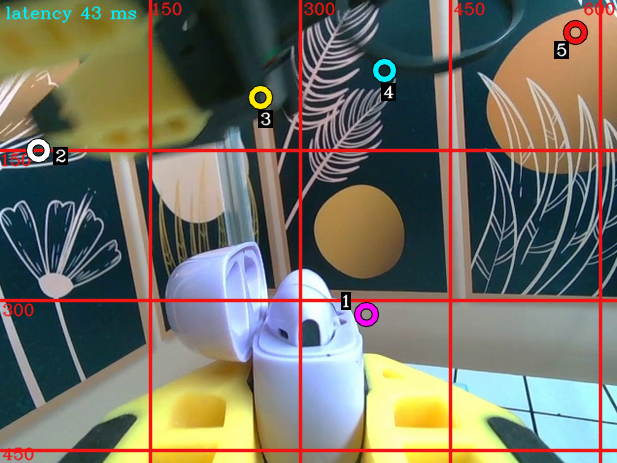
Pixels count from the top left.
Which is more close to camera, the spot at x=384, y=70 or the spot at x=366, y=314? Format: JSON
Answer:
{"answer": "spot at x=384, y=70"}
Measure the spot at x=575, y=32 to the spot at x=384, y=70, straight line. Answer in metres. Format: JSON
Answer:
{"answer_m": 0.274}
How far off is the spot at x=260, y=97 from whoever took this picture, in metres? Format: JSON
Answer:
{"answer_m": 0.148}
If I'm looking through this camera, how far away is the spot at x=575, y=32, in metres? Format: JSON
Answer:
{"answer_m": 0.545}
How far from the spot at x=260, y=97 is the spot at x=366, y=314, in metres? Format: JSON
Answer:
{"answer_m": 0.657}
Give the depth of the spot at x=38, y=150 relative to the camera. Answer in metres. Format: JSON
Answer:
{"answer_m": 0.463}
